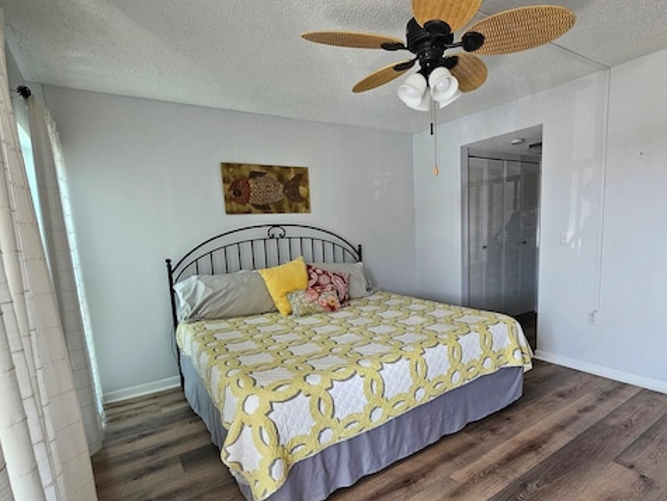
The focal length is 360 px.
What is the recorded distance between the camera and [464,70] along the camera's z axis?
1.99m

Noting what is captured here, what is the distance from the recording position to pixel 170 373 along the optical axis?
328cm

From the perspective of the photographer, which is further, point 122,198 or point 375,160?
point 375,160

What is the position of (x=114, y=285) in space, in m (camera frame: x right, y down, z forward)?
(-1.76, 0.31, 3.10)

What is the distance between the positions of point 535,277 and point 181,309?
440cm

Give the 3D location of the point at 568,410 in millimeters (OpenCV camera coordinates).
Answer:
(1635, 1118, 2322)

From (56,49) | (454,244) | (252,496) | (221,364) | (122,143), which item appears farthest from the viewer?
(454,244)

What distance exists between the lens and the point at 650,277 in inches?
99.3

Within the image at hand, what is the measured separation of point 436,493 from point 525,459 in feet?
1.94

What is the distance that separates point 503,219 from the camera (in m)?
4.35

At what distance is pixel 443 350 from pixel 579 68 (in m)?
2.42

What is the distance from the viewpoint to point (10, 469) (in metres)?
0.71

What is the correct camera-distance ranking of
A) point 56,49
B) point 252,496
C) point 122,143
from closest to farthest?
point 252,496 < point 56,49 < point 122,143

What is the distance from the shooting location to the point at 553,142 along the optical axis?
309cm

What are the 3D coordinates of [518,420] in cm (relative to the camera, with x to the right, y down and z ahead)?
(125, 115, 227)

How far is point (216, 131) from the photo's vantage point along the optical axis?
3.43 m

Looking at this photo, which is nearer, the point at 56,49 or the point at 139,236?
the point at 56,49

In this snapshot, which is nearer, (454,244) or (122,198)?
(122,198)

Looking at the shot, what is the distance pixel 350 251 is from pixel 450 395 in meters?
2.23

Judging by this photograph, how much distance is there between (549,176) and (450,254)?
1375 mm

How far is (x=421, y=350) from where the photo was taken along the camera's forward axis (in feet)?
6.56

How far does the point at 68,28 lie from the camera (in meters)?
2.18

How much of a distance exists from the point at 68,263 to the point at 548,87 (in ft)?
12.4
